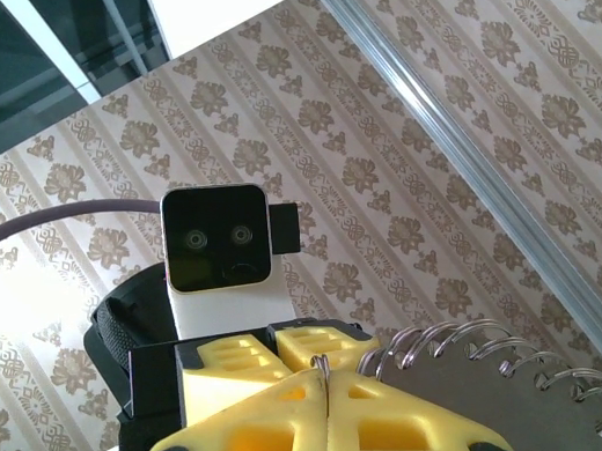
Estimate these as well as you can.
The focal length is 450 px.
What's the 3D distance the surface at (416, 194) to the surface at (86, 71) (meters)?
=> Approximately 2.79m.
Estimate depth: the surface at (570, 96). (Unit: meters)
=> Approximately 0.58m.
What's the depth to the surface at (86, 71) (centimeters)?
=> Approximately 292cm.
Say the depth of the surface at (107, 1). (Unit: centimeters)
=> Approximately 260cm.
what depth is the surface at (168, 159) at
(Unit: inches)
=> Approximately 31in.
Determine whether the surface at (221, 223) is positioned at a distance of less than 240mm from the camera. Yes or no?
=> Yes.
